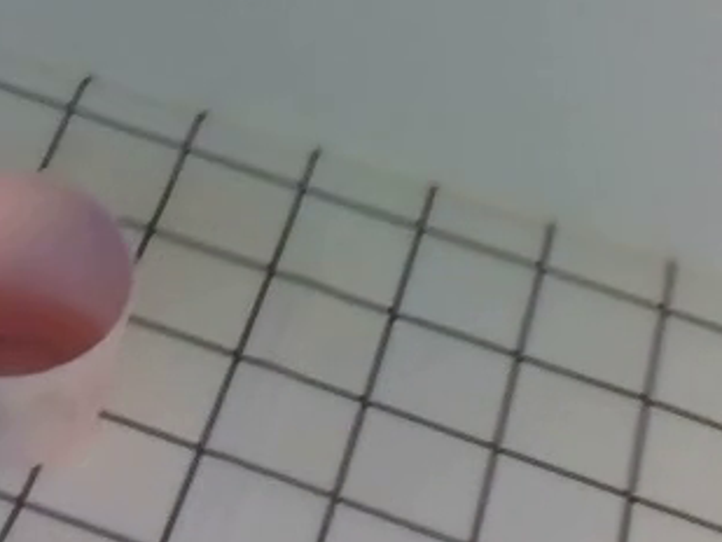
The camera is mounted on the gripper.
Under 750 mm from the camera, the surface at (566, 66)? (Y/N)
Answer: Y
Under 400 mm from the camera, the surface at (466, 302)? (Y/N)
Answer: N
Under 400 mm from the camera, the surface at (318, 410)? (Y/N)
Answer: N
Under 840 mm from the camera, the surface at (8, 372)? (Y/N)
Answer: Y
